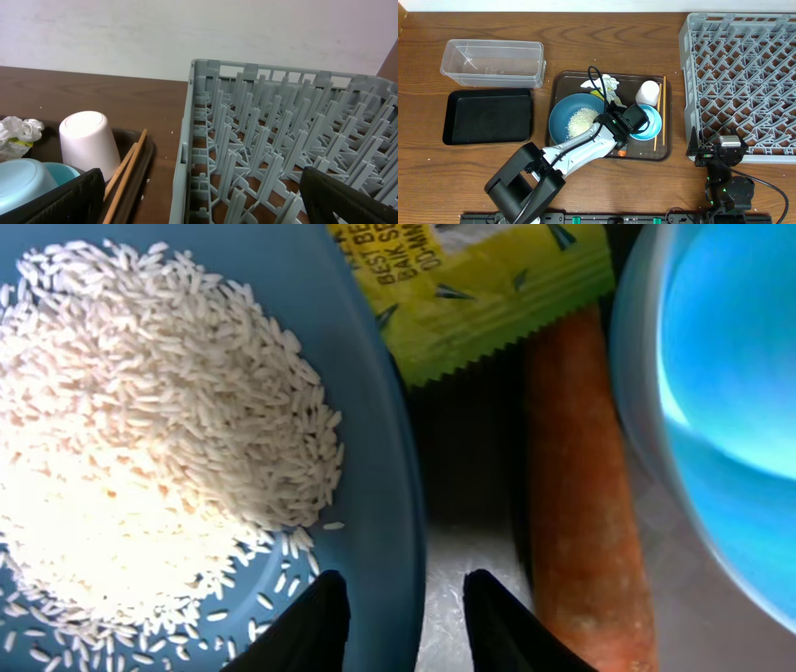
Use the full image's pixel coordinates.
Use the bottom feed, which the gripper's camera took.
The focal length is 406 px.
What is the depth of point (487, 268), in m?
0.072
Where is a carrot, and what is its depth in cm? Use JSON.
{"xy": [578, 473], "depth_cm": 8.9}
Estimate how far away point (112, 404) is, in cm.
11.3
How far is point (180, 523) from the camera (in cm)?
11.7
